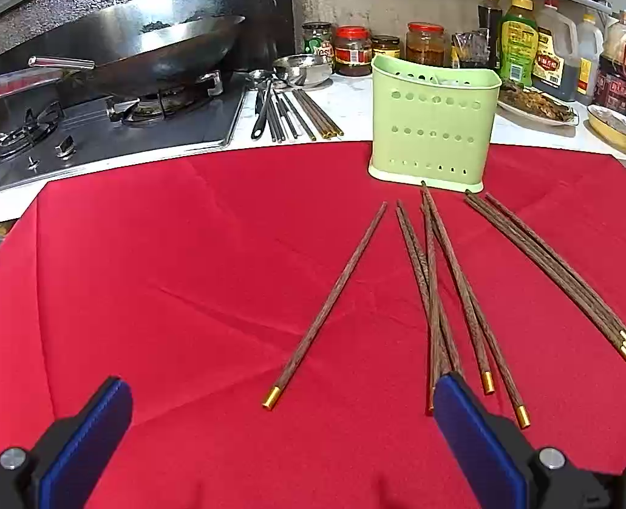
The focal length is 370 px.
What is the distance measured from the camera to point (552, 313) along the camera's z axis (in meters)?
0.28

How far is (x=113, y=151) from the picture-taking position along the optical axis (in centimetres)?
54.5

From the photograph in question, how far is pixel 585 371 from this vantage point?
0.24 metres

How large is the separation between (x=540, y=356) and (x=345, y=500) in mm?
187

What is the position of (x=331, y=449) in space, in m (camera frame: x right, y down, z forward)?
(0.013, 0.122, 0.213)

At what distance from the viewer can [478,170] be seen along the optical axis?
401mm

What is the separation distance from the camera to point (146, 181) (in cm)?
46.5

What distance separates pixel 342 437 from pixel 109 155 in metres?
0.55

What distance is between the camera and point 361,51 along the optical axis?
29.61 inches

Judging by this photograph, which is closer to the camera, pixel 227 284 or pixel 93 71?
pixel 227 284

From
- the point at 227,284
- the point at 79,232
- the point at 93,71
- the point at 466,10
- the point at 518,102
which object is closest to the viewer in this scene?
the point at 227,284

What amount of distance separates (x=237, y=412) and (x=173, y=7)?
2.889 ft

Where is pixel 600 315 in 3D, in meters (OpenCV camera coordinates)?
(0.271, 0.051, 0.270)

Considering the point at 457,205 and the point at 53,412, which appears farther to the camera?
the point at 457,205

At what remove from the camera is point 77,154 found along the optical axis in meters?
0.56

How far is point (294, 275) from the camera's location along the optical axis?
327 mm

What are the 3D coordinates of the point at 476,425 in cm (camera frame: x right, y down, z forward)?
(4.4, 4.4, 8.4)

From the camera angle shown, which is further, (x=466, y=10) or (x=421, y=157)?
(x=466, y=10)

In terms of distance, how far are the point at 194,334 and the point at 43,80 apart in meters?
0.48

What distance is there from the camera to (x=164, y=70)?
1.719ft

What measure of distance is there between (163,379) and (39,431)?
0.12 meters

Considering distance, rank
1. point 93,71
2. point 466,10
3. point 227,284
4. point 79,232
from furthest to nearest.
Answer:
point 466,10, point 93,71, point 79,232, point 227,284

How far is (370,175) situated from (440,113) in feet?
0.39
